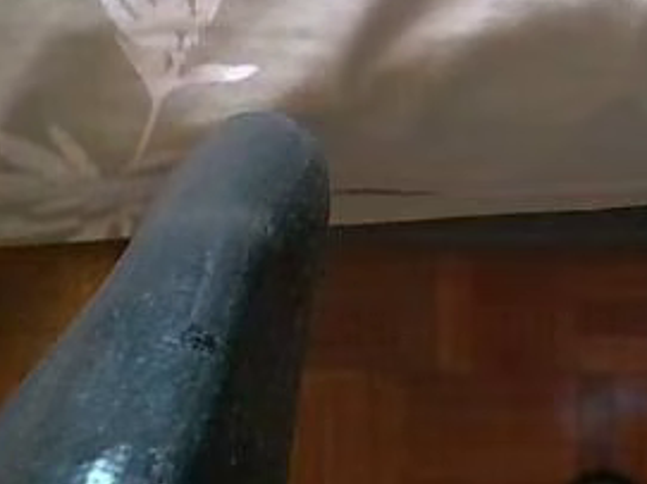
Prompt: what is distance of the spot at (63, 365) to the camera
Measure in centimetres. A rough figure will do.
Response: 7 centimetres

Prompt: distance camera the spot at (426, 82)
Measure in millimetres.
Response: 262 millimetres

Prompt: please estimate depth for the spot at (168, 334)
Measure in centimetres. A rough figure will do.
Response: 7 centimetres

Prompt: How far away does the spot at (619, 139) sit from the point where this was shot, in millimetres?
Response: 279 millimetres

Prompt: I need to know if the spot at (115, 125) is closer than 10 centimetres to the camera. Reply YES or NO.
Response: NO

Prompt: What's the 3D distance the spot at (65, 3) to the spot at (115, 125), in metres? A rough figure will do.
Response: 0.04 metres

